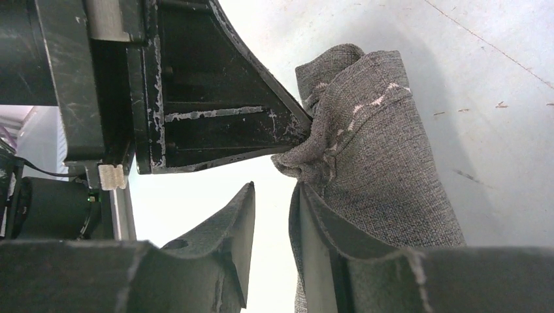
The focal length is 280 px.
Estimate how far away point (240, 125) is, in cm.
12.8
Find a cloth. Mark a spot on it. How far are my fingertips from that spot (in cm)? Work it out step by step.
Where the fingertips would meet: at (276, 188), depth ≈ 14.9 cm
Cloth: at (362, 160), depth ≈ 13.5 cm
Ahead = object depth − fingertip depth = 13.5 − 14.9 = -1.4 cm
Right of the fingertips ≈ 4.1 cm
Down from the fingertips ≈ -1.5 cm
Straight-line distance = √(ahead² + right² + down²) = √((-1.4)² + 4.1² + (-1.5)²) = 4.6 cm
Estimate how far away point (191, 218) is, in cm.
23.5
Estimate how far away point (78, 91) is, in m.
0.079
